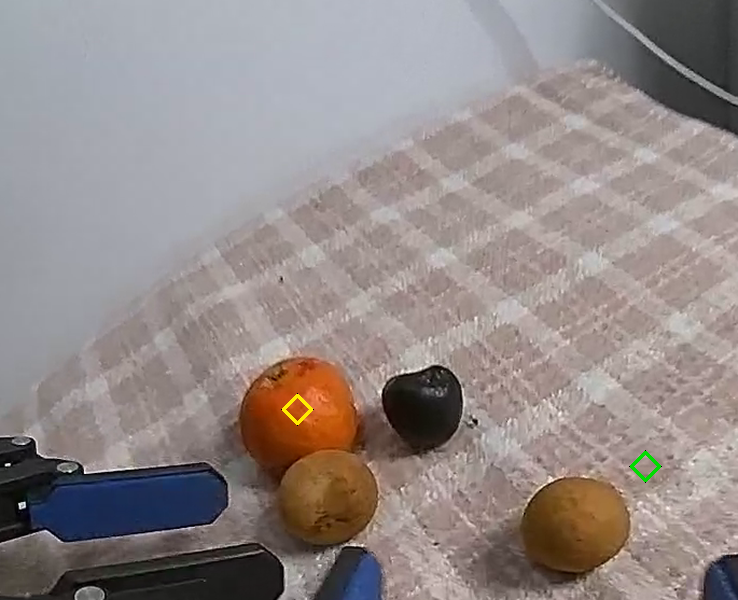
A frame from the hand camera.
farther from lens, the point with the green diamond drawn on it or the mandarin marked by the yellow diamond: the mandarin marked by the yellow diamond
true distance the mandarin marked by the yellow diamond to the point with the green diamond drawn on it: 105 mm
